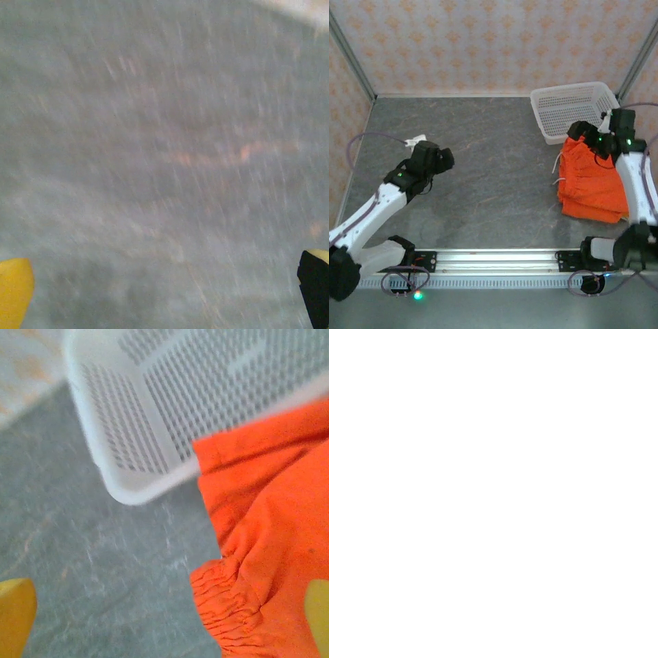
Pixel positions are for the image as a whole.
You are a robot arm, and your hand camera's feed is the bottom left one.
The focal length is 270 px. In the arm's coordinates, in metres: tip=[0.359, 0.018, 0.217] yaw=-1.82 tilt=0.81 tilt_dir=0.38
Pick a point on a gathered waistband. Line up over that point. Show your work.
Gathered waistband: at (229, 603)
Where the gripper would land: (247, 567)
Offset right in the picture ~ -0.013 m
Offset up in the picture ~ -0.024 m
Picture right, in the arm's axes = (cos(yaw), sin(yaw)) = (cos(-1.82), sin(-1.82)) = (-0.247, -0.969)
Picture up, in the arm's axes = (-sin(yaw), cos(yaw)) = (0.969, -0.247)
Move = offset right * picture right + offset up * picture up = -0.013 * (-0.247, -0.969) + (-0.024) * (0.969, -0.247) = (-0.020, 0.019) m
New position = tip + move = (0.359, 0.018) + (-0.020, 0.019) = (0.339, 0.037) m
Length of the move = sqrt((-0.020)**2 + 0.019**2) = 0.028 m
Already lined up (within 0.02 m)? 0.028 >= 0.02, so no
